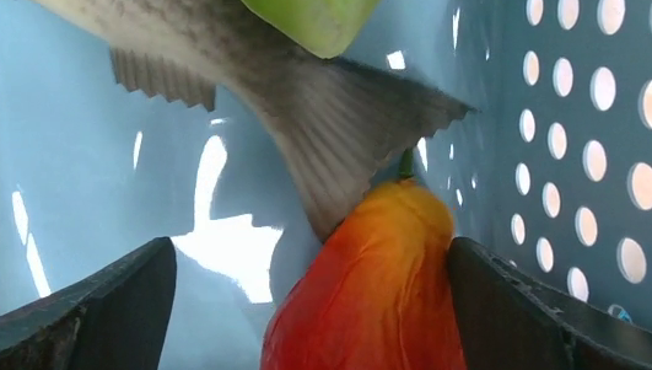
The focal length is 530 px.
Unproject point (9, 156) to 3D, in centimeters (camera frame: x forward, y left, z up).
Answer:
(16.1, 9.7, 0.9)

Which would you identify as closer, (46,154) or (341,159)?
(341,159)

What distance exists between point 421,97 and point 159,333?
0.295 ft

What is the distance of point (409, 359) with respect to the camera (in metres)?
0.127

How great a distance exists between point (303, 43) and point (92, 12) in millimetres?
51

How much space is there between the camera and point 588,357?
7.3cm

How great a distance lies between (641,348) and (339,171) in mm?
78

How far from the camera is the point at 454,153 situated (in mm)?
163

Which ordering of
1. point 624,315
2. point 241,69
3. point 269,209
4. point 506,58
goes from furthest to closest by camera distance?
1. point 269,209
2. point 506,58
3. point 241,69
4. point 624,315

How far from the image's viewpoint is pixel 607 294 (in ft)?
0.353

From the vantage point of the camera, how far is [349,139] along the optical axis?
0.133 meters

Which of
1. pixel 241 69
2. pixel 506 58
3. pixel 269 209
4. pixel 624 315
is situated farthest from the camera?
pixel 269 209

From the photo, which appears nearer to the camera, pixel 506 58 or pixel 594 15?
pixel 594 15

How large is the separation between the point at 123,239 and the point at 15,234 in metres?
0.035

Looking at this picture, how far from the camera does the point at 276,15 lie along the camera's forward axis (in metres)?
0.097

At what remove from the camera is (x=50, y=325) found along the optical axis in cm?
8.4

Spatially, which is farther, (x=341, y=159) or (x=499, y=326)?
(x=341, y=159)

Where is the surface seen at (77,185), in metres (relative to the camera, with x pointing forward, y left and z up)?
(0.165, 0.077, 0.000)

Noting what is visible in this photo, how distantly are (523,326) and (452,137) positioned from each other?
0.254ft

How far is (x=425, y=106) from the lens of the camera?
14.1 cm

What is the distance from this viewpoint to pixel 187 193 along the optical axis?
0.167 m

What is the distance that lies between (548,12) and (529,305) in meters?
0.069

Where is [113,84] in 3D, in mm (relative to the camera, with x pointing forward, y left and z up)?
(155, 62, 30)
